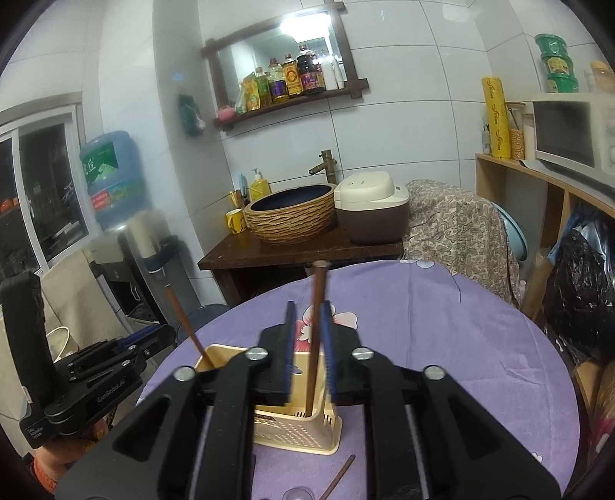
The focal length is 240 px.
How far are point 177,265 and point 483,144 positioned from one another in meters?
1.573

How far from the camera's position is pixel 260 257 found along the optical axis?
0.819m

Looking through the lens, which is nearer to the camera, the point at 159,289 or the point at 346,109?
the point at 159,289

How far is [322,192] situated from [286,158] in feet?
0.957

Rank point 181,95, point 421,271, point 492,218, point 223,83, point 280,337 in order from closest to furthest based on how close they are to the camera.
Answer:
point 280,337 → point 421,271 → point 492,218 → point 181,95 → point 223,83

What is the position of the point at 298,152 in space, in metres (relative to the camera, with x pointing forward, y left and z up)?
(1.076, 0.049, 0.459)

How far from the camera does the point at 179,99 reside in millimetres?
782

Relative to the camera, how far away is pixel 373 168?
1040mm

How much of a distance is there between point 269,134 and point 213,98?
40.9cm

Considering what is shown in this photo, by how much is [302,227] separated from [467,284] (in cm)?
54.4

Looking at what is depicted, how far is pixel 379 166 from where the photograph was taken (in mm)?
1029

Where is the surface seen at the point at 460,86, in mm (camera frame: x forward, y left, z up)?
(744, -717, 761)

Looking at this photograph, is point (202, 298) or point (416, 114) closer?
point (416, 114)

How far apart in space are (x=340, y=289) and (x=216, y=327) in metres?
0.300

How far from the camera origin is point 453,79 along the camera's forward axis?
2.416 ft

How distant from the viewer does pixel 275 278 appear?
3.837 feet

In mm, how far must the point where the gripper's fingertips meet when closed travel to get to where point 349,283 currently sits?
412

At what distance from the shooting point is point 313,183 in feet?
3.699

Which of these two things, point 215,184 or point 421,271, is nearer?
point 421,271

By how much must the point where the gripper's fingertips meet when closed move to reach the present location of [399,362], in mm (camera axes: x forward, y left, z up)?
(192, -142, -144)

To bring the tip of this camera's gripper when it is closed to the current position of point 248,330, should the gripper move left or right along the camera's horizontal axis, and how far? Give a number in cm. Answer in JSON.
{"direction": "left", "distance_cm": 12.7}

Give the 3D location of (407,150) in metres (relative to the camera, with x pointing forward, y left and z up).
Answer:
(0.963, -0.461, 0.455)

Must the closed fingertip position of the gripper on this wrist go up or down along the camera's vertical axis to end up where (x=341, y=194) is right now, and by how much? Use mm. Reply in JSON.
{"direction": "up", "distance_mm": 194}

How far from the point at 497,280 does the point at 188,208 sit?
1228mm

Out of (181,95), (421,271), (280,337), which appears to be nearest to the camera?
(280,337)

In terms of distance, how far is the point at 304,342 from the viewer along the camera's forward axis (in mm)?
411

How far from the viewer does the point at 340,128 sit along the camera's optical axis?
0.985 metres
